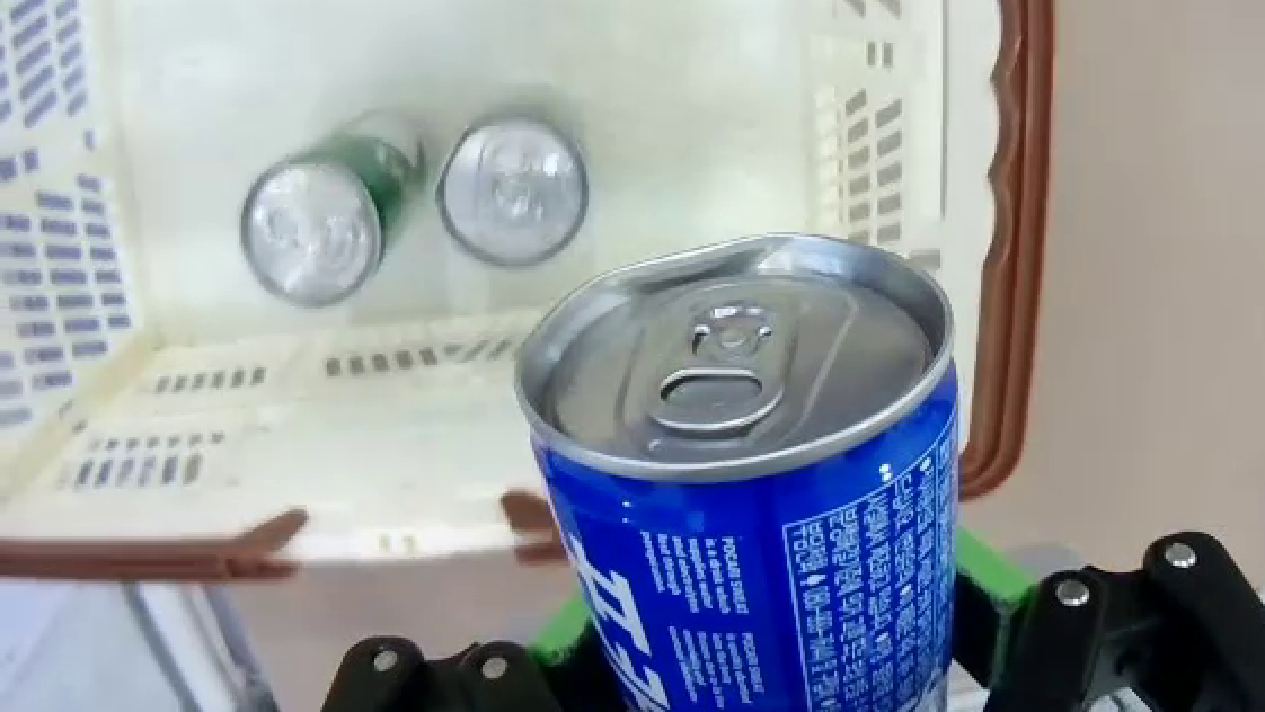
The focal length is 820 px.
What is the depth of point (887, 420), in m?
0.09
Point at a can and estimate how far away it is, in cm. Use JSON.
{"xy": [738, 404], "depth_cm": 9.1}
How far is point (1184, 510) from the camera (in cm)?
54.3
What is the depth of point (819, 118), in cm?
38.5
